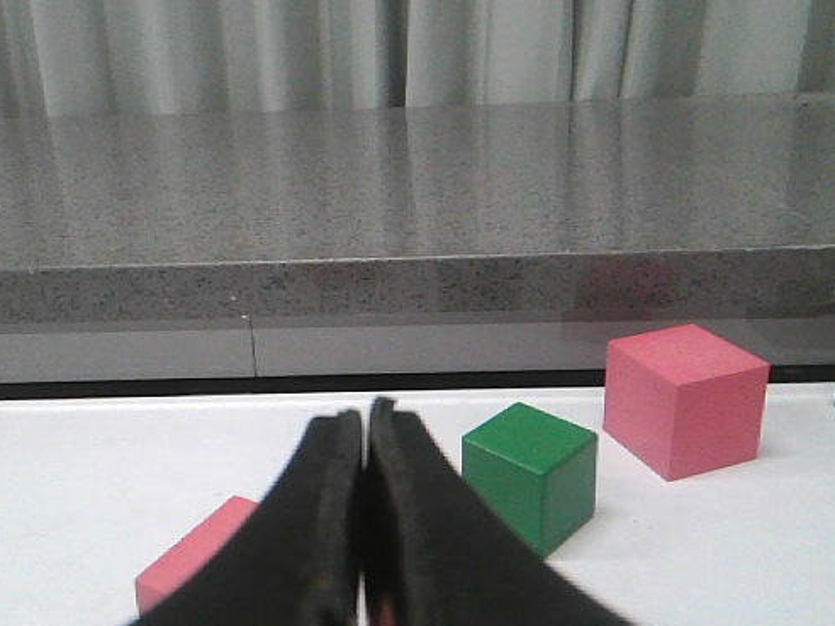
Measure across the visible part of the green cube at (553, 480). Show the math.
Physical size ~ 6.9 cm
Edge pixels: (490, 418), (590, 517)
Size in the image = sqrt((590 - 490)**2 + (517 - 418)**2) = 141 px
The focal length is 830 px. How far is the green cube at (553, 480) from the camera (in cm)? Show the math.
Distance = focal length * physical size / size in the image = 830 * 6.9 / 141 = 40.6 cm
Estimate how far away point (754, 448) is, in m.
0.468
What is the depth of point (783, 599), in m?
0.372
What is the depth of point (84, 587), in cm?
39.8
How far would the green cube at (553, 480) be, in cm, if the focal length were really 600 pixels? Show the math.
Distance = focal length * physical size / size in the image = 600 * 6.9 / 141 = 29.4 cm
